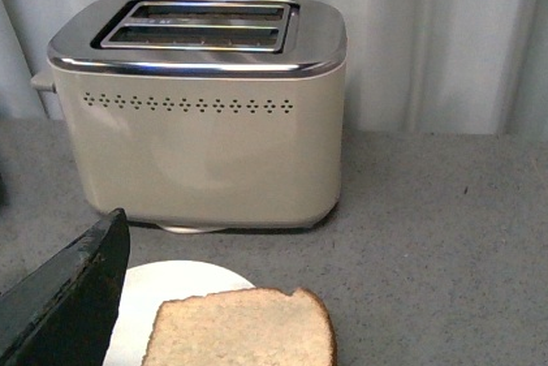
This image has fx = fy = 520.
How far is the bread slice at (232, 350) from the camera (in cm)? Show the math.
Physical size ≈ 13.5 cm
Edges: (147, 350), (335, 350)
Size in pixels = 335 - 147 = 188 px
Distance = focal length × physical size / size in pixels = 520 × 13.5 / 188 = 37.3 cm
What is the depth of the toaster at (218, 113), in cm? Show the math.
Physical size ≈ 23.5 cm
Edges: (63, 110), (341, 116)
Size in pixels = √((341 - 63)² + (116 - 110)²) = 278 px
Distance = focal length × physical size / size in pixels = 520 × 23.5 / 278 = 44.0 cm
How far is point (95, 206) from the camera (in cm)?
49.1
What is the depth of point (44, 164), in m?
0.589
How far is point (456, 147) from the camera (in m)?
0.613
